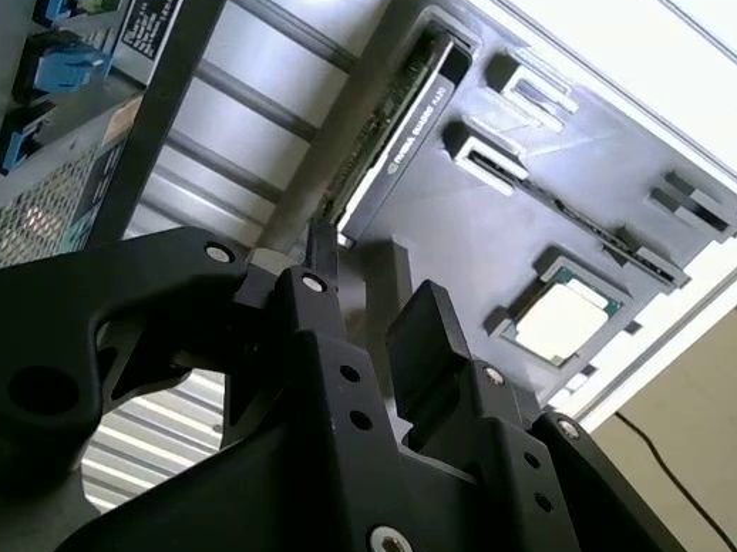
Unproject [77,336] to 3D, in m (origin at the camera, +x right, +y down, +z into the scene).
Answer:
(-0.038, 0.008, 0.072)

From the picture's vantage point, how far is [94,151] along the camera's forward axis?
228mm

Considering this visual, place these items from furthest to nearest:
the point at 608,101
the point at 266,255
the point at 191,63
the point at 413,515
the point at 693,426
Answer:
the point at 693,426, the point at 608,101, the point at 191,63, the point at 266,255, the point at 413,515

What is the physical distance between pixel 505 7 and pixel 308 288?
21.3 centimetres

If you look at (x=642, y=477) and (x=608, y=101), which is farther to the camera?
(x=642, y=477)

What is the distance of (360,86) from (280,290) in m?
0.192

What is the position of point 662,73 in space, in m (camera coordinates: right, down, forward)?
(0.142, -0.098, 0.279)

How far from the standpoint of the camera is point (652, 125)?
291 mm

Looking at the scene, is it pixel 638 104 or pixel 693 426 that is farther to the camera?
pixel 693 426

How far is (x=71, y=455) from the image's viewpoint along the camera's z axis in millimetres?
64

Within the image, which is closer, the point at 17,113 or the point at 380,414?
the point at 380,414

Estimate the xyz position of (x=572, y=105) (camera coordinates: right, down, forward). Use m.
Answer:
(0.091, -0.076, 0.257)

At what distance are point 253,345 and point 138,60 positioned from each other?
0.201 metres

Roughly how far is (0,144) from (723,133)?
1.041 ft

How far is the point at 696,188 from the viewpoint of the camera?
0.278m

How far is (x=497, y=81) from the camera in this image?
261 millimetres

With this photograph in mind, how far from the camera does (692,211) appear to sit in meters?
0.282

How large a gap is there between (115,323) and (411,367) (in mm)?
71

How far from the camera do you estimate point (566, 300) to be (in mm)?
316

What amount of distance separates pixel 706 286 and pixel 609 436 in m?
1.329

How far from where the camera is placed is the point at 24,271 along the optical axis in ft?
0.254

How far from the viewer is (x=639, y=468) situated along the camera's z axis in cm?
157.9

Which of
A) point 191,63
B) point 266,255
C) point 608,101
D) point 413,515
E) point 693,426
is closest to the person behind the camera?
point 413,515
